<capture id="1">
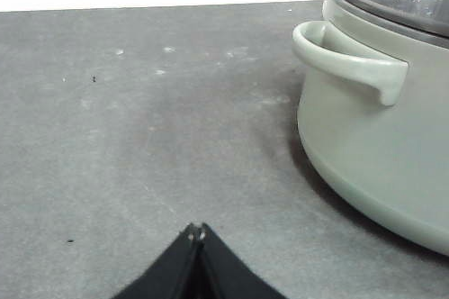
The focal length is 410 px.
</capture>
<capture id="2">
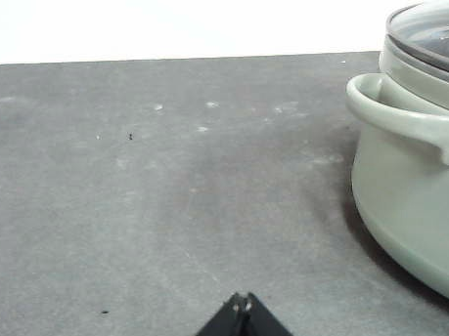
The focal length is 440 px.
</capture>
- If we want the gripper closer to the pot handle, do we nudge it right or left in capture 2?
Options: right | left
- right
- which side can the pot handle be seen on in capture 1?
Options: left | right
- right
